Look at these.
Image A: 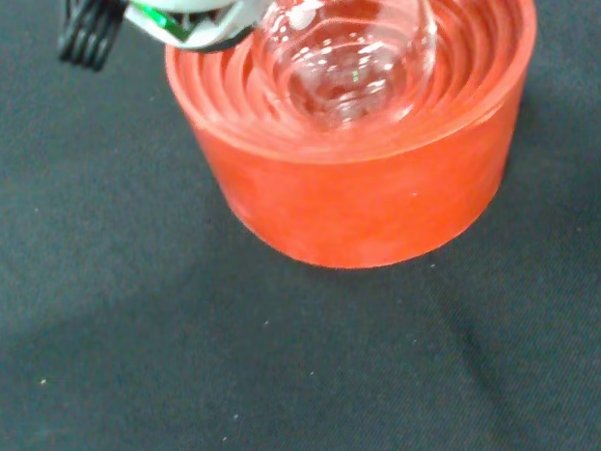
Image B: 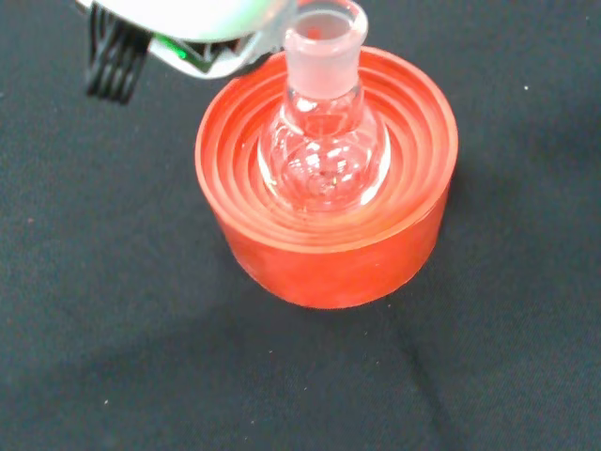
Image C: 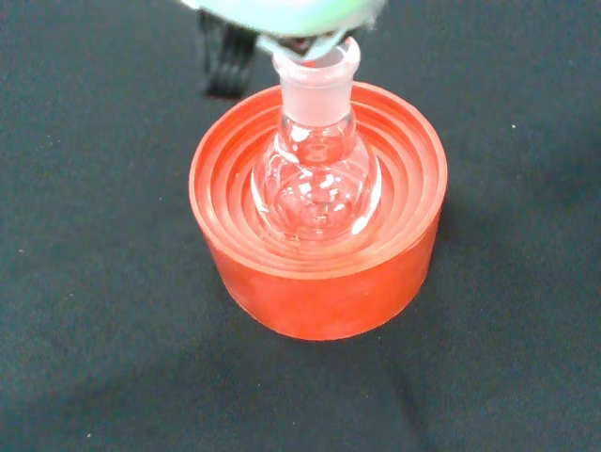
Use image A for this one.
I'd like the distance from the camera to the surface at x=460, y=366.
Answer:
The surface at x=460, y=366 sits about 150 millimeters away.
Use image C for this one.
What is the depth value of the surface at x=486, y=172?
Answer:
Roughly 266 millimeters.
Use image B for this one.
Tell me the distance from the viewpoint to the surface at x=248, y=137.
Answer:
It's about 227 millimeters away.
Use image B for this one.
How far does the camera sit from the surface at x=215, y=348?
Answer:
Its depth is about 223 millimeters.
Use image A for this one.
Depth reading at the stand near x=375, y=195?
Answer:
The stand near x=375, y=195 sits about 140 millimeters away.
